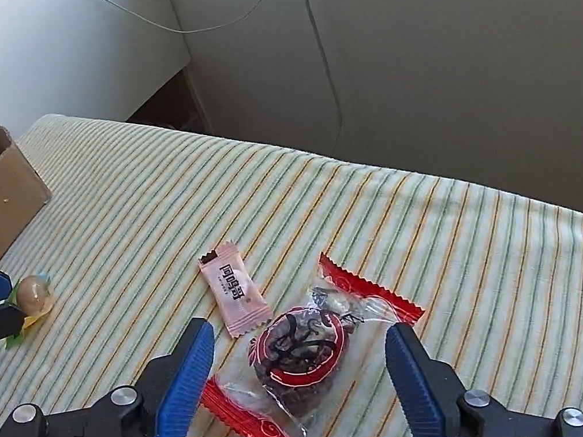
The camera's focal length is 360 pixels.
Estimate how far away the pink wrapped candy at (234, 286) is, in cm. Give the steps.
Real span: about 2.0 cm
Edges: (214, 298), (251, 278)
Span in the image = sqrt((251 - 214)^2 + (298 - 278)^2) = 42 px
Distance from the camera = focal length * real span / span in the image = 360 * 2.0 / 42 = 17.1 cm
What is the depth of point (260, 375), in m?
0.12
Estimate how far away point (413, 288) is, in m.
0.16
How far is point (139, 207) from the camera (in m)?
0.22
